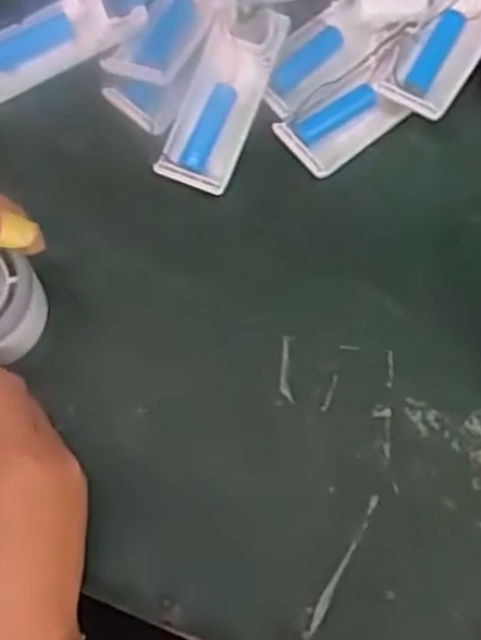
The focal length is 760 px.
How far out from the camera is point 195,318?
0.386 metres

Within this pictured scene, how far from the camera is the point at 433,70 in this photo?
0.407 meters

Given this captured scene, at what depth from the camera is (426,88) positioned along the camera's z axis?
0.403 m

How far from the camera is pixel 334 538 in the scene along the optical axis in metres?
0.365

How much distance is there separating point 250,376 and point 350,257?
0.277ft

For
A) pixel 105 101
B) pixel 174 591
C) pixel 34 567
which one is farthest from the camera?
pixel 105 101

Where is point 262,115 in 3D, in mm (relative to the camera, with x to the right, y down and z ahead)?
(12, -112, 411)

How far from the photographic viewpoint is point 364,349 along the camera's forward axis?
0.390m

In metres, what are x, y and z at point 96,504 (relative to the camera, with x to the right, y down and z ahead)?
(-0.068, 0.086, 0.359)

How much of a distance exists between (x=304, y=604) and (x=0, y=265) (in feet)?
0.677

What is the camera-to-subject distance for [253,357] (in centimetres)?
38.5

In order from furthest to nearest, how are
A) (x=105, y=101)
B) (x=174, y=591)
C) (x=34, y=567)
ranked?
1. (x=105, y=101)
2. (x=174, y=591)
3. (x=34, y=567)

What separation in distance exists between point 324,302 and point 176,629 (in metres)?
0.171

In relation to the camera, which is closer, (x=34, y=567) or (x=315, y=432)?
(x=34, y=567)

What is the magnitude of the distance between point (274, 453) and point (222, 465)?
0.026 metres

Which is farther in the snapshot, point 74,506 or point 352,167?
point 352,167

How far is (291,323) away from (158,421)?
8.4cm

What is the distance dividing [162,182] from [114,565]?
0.638ft

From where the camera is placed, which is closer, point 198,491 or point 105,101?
point 198,491

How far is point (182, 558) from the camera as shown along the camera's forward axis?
357 millimetres

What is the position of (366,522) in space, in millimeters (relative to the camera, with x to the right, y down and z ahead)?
(58, 95, 368)

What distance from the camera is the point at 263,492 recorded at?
1.208ft

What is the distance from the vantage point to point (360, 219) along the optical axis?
41.3 cm
